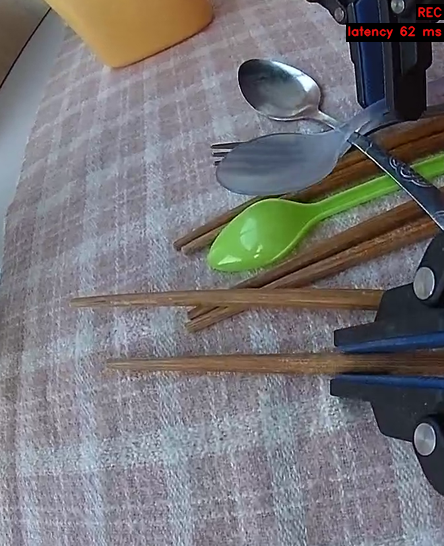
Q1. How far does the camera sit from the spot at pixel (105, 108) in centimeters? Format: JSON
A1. {"value_cm": 25.9}

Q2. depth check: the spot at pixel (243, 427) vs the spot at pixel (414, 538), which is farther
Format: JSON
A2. {"value": "spot at pixel (243, 427)"}

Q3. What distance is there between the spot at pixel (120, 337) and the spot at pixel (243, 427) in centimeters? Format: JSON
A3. {"value_cm": 6.5}

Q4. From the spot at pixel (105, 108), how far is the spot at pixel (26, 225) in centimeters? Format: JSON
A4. {"value_cm": 9.7}

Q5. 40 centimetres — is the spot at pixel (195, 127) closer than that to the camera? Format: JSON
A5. {"value": true}

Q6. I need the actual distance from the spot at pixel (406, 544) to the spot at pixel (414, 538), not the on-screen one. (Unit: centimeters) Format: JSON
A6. {"value_cm": 0.3}

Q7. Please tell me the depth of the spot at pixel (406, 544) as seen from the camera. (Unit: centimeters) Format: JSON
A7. {"value_cm": 9.0}

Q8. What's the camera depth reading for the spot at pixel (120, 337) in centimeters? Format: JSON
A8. {"value_cm": 16.2}

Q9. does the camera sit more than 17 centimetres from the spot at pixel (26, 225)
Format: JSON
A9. {"value": true}

